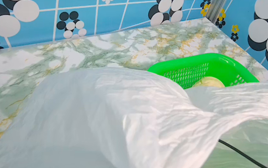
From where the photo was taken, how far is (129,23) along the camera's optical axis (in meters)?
0.682

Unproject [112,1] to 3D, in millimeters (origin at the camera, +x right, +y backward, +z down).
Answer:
(-59, -597, -222)

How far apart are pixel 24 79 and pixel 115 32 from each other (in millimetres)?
310

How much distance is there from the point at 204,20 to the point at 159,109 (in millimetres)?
769

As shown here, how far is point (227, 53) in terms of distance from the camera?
27.12 inches

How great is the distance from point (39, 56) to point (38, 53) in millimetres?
11

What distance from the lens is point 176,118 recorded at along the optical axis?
0.113m

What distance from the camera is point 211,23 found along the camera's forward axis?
0.798 m

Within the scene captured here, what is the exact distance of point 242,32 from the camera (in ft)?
2.551

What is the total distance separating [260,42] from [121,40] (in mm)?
489

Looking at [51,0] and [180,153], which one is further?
[51,0]

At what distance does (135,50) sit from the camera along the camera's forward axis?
1.980 feet

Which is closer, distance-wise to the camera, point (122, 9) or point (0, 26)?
point (0, 26)

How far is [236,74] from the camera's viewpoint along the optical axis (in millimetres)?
488

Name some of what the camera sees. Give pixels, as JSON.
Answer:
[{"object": "plastic bag", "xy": [85, 117]}]

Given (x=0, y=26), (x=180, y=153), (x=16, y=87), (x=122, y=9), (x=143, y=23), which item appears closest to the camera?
(x=180, y=153)

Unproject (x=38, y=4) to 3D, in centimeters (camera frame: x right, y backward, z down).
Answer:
(-22.5, -50.4, -17.8)

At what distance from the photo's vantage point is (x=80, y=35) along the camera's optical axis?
61.8cm
